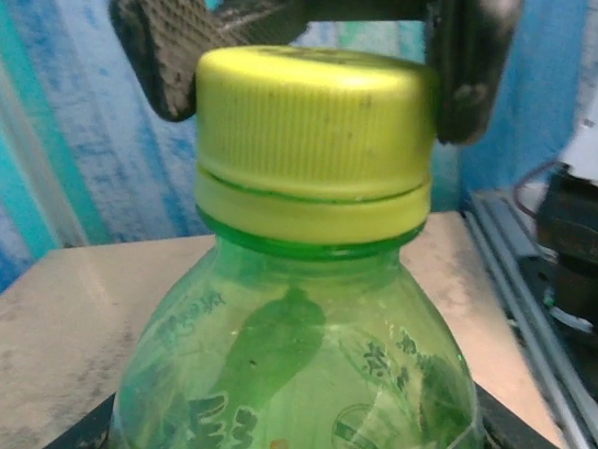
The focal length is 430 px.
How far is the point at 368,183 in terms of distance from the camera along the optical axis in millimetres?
57

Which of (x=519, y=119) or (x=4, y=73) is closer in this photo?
(x=519, y=119)

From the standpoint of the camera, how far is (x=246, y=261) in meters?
0.066

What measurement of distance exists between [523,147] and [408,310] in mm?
683

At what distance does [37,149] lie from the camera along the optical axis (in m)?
0.747

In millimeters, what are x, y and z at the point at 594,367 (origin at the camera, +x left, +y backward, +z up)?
(-249, -357, -120)

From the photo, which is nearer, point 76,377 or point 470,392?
point 470,392

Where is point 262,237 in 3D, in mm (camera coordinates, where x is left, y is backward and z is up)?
(5, -62, -2)

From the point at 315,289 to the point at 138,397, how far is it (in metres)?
0.036

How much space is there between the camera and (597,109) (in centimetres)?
33.4

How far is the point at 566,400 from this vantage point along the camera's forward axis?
0.351 metres

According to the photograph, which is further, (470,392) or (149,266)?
(149,266)

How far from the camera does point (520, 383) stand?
1.200ft

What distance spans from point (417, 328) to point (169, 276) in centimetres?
59.5

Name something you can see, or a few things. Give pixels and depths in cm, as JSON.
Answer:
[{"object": "leaf-stamped light green cap", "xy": [314, 133], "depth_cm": 5.4}, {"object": "green bottle", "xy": [294, 385], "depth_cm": 5.6}]

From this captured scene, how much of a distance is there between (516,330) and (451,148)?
13.11 inches

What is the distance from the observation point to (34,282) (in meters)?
0.676

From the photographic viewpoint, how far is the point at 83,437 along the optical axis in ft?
0.200
